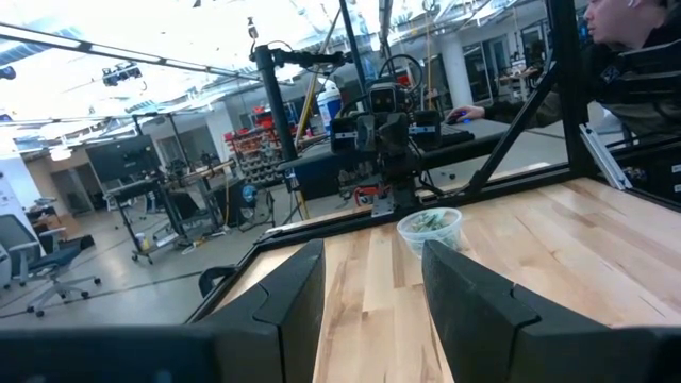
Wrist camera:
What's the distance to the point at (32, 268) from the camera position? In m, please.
3.281m

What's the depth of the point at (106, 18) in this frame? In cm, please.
375.6cm

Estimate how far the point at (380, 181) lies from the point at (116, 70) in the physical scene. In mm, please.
4866mm

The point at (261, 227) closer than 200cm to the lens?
No

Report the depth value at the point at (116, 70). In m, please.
4.297m

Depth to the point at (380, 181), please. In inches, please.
29.0in

